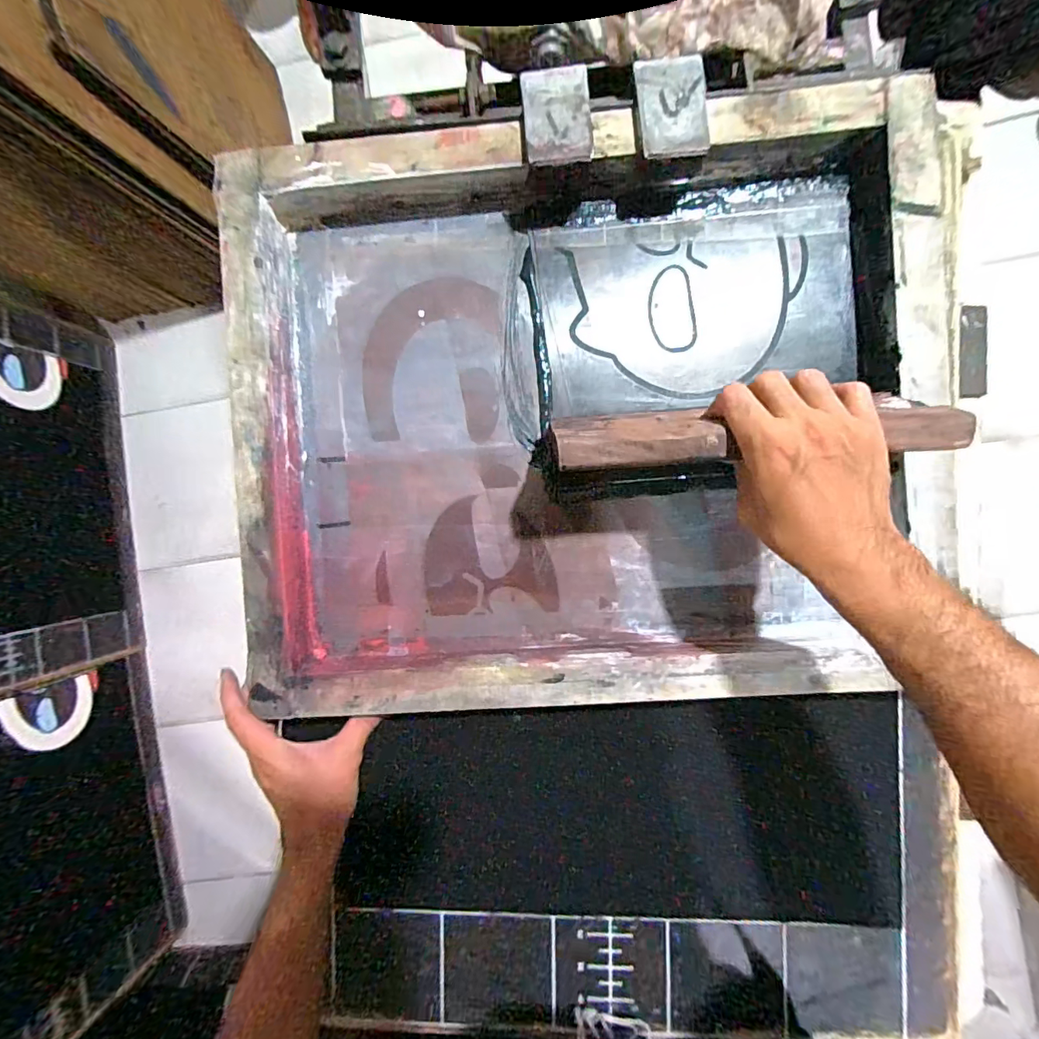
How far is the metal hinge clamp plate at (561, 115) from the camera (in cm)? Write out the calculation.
Endpoints: (556, 68), (556, 166)
Physical size ≈ 7.6 cm
Size in pixels = 166 − 68 = 98 px
Focal length ≈ 490 px
Distance from the camera = focal length × physical size / size in pixels = 490 × 7.6 / 98 = 38.0 cm
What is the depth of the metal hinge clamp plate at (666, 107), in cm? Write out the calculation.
Endpoints: (671, 58), (671, 159)
Physical size ≈ 7.8 cm
Size in pixels = 159 − 58 = 101 px
Distance from the camera = focal length × physical size / size in pixels = 490 × 7.8 / 101 = 37.8 cm
